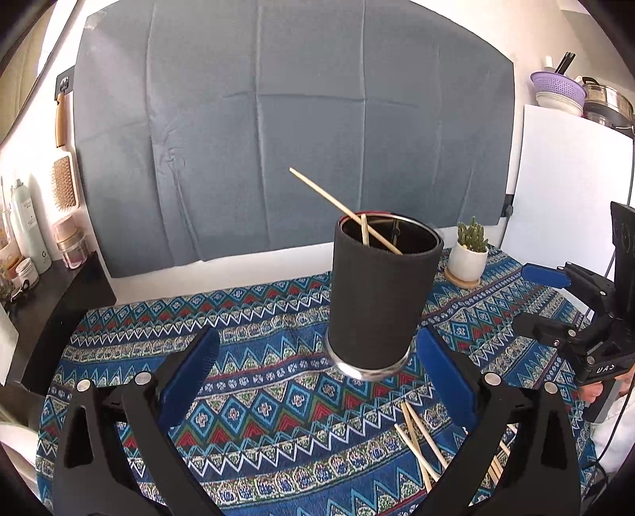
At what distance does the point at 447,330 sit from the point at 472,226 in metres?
0.204

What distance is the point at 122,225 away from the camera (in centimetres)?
37.0

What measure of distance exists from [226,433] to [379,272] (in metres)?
0.220

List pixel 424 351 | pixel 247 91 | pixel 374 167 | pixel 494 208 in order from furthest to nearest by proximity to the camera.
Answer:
pixel 494 208, pixel 374 167, pixel 247 91, pixel 424 351

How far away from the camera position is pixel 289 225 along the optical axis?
48.8 centimetres

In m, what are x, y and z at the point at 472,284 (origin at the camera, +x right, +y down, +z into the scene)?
(0.302, 0.049, 0.404)

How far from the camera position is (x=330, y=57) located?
1.109 ft

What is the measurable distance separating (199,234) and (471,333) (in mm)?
506

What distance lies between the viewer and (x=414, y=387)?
0.786ft

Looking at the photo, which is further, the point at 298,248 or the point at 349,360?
the point at 298,248

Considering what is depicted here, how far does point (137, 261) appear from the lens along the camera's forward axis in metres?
0.415

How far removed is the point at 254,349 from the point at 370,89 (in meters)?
0.497

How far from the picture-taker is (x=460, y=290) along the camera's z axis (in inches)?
15.85

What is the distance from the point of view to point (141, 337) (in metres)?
0.281

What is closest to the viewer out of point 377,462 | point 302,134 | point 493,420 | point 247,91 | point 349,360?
point 493,420

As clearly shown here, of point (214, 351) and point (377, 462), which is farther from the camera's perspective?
point (377, 462)

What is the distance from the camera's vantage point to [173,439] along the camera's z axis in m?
0.168

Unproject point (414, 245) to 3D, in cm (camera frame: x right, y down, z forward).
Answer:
(10.9, -1.5, 25.9)

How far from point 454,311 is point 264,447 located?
33.4 cm

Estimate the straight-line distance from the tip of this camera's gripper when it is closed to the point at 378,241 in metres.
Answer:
0.148

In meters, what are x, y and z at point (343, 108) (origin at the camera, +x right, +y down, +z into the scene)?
(0.051, -0.283, 0.397)

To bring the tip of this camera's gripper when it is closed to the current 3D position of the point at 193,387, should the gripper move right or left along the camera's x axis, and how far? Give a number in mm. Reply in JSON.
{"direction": "left", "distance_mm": 48}

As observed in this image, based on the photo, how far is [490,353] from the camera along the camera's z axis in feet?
0.865

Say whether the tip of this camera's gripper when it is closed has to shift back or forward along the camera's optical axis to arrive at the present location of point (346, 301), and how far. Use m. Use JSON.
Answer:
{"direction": "forward", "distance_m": 0.097}

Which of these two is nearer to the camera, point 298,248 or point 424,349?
point 424,349

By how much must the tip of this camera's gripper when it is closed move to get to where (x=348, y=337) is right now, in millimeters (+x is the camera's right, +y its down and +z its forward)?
(34, 48, 116)

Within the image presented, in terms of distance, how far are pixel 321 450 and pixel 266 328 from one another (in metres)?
0.183
